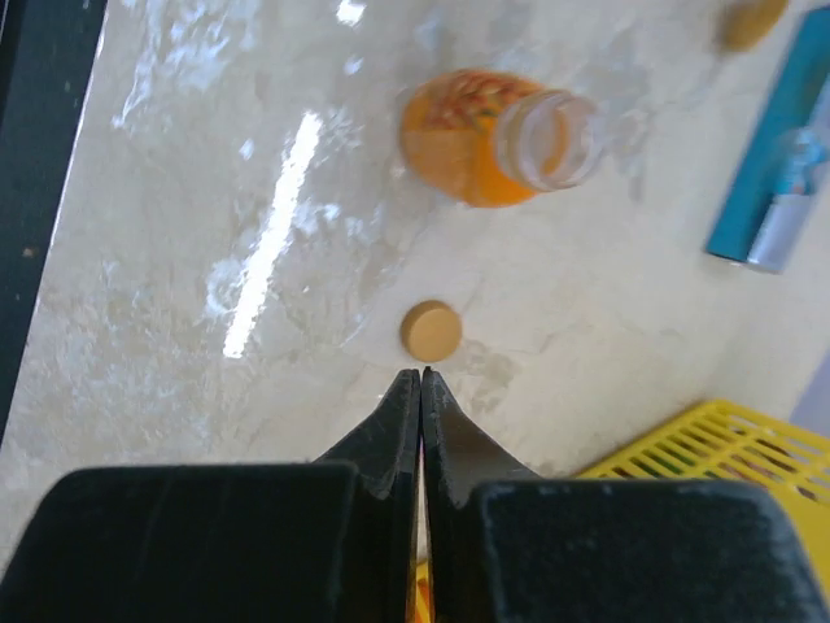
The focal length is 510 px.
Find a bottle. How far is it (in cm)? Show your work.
Location: (497, 139)
Opposite edges: (492, 207), (509, 74)
Size in pixels = √((509 - 492)² + (207 - 74)²) = 134 px
True size ≈ 5.7 cm
Depth = focal length × true size / size in pixels = 510 × 5.7 / 134 = 21.7 cm
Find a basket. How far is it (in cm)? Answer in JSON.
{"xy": [719, 440], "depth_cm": 43.1}
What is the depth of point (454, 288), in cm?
33.8
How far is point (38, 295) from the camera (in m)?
0.24
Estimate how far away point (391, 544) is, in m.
0.05
